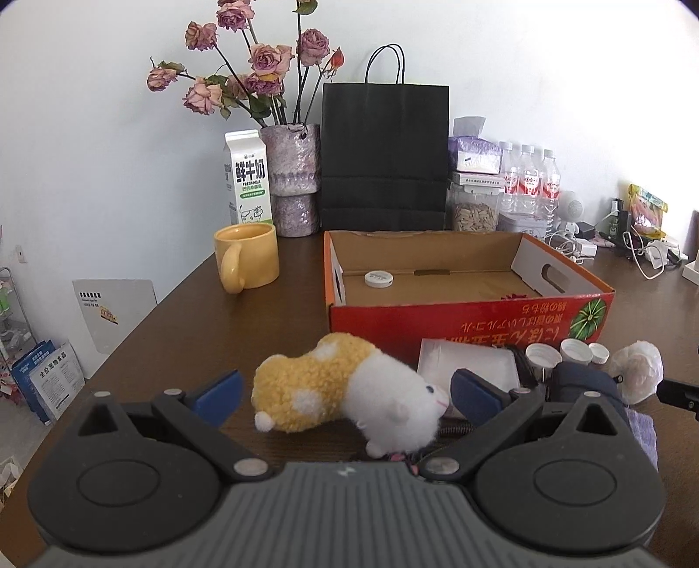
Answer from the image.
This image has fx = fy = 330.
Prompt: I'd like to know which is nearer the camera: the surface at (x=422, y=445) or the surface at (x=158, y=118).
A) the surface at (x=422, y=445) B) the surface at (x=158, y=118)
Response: A) the surface at (x=422, y=445)

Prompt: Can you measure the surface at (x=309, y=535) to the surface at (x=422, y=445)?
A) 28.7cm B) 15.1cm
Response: B) 15.1cm

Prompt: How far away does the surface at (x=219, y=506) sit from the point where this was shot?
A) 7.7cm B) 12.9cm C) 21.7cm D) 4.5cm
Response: D) 4.5cm

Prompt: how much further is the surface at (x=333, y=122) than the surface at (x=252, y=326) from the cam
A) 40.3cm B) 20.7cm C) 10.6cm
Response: B) 20.7cm

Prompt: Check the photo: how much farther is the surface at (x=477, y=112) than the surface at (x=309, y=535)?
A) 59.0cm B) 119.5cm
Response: A) 59.0cm

